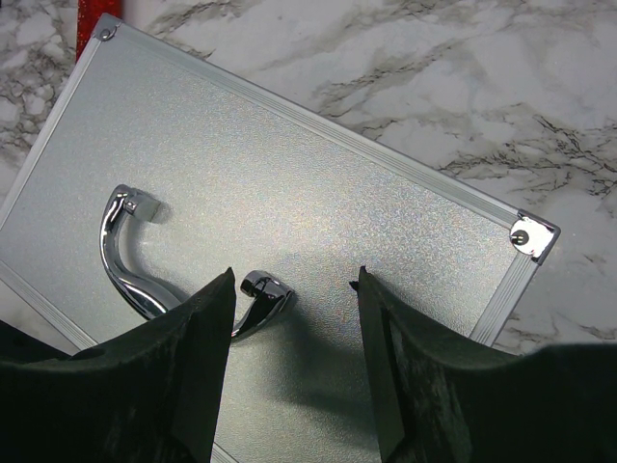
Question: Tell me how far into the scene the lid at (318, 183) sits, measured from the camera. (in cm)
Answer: 16.0 cm or so.

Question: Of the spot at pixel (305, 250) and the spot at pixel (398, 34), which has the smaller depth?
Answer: The spot at pixel (305, 250) is closer to the camera.

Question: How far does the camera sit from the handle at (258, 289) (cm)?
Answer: It's about 15.3 cm away.

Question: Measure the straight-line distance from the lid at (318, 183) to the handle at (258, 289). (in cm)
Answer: approx 5.0 cm

